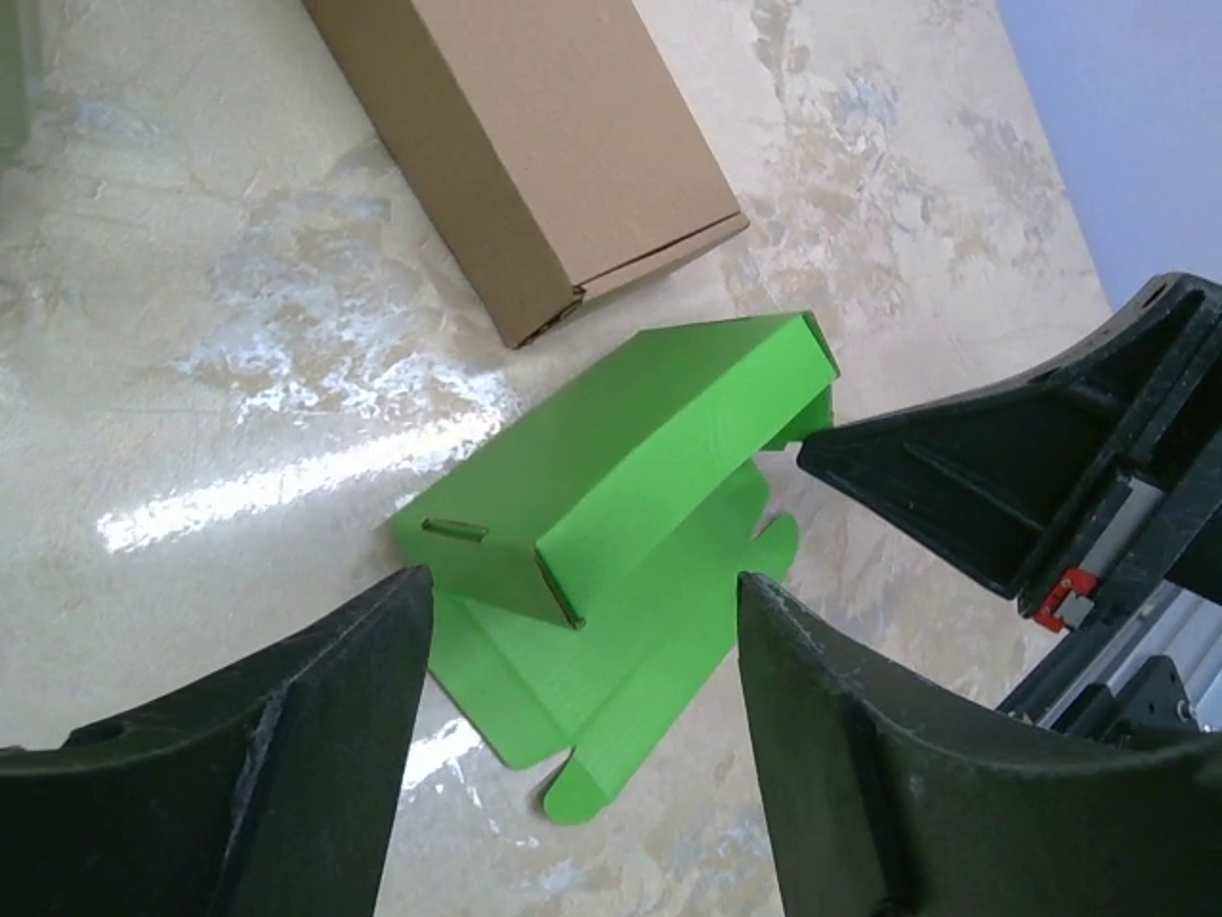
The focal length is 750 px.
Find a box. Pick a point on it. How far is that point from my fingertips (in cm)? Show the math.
Where the fingertips would meet: pixel (581, 588), depth ≈ 14.8 cm
Box: pixel (541, 132), depth ≈ 23.8 cm
Ahead = object depth − fingertip depth = 23.8 − 14.8 = 9.0 cm
Right of the fingertips ≈ -1.8 cm
Down from the fingertips ≈ -13.1 cm
Total distance = √(ahead² + right² + down²) = √(9.0² + (-1.8)² + (-13.1)²) = 16.0 cm
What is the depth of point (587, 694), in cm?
26.5
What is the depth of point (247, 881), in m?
0.07
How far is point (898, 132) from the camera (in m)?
0.45
